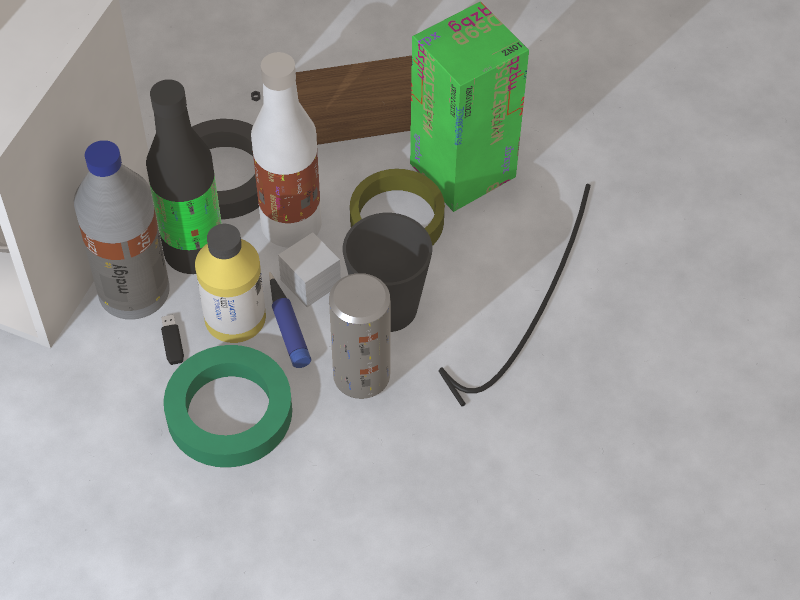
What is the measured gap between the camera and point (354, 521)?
141.7 centimetres

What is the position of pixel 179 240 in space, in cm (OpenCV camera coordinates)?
(-20.8, -5.6, 151.9)

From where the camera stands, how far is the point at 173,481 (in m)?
1.438

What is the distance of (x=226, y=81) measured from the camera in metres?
1.703

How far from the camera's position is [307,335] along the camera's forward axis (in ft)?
5.004

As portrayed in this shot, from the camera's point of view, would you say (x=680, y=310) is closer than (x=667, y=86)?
Yes

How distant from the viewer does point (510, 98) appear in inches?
59.76

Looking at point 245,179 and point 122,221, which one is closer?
point 122,221

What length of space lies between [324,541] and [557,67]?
60.1cm

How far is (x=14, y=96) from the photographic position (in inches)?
52.55

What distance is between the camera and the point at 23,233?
1383 millimetres

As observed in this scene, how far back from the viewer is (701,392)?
149.2cm

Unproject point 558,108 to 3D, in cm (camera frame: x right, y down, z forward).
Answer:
(16.6, -20.0, 168.5)

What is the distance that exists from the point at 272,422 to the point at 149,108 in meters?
0.417

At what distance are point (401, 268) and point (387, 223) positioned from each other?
2.35 inches

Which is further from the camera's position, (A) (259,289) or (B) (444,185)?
(B) (444,185)

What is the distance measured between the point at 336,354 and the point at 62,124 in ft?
1.023

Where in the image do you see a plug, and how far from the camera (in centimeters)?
(172,340), 151.2 centimeters
